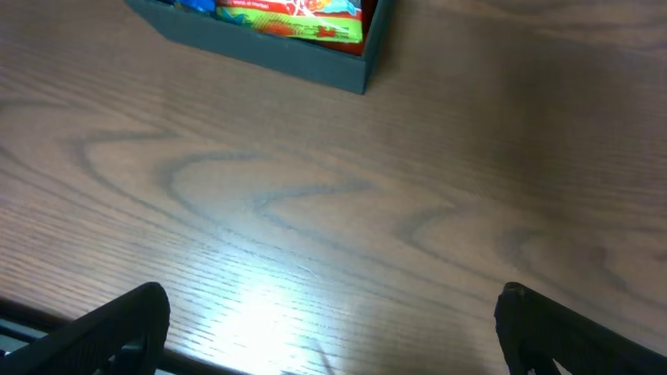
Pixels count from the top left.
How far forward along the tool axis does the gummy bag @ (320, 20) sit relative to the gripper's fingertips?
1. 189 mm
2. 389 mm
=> 1
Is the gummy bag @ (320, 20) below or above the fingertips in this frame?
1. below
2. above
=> 2
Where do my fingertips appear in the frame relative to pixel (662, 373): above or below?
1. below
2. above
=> 2
